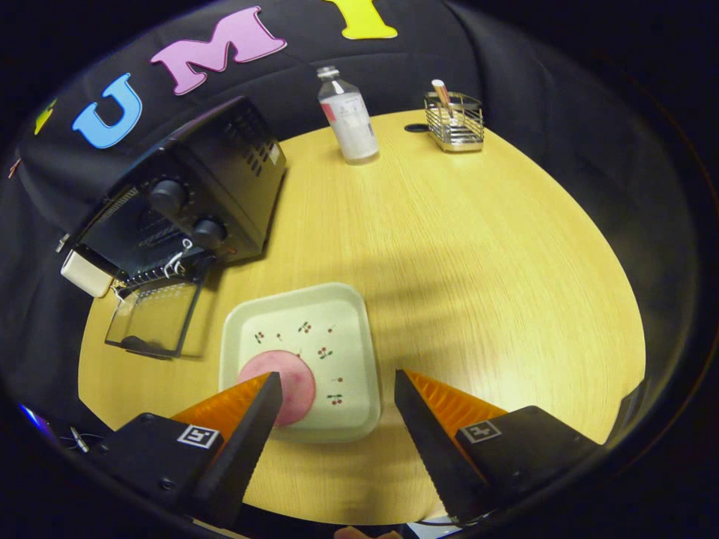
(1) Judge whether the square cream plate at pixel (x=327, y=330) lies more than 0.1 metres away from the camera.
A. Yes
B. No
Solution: A. Yes
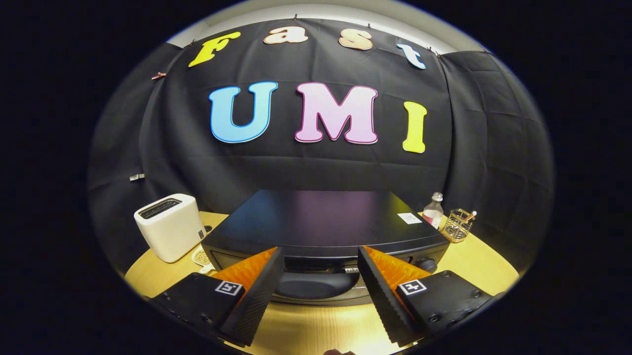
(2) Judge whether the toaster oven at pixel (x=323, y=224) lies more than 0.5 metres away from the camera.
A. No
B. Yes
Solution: A. No
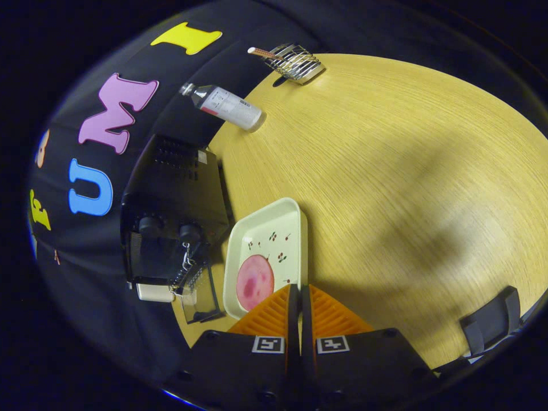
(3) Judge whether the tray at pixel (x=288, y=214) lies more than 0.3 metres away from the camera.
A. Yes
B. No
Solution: B. No
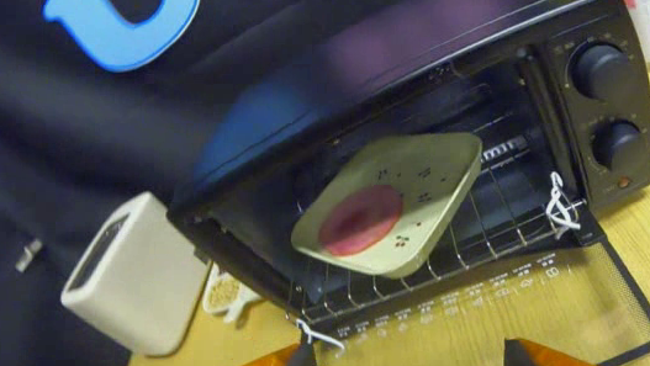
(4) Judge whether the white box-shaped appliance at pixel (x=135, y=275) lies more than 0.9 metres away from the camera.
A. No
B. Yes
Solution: A. No
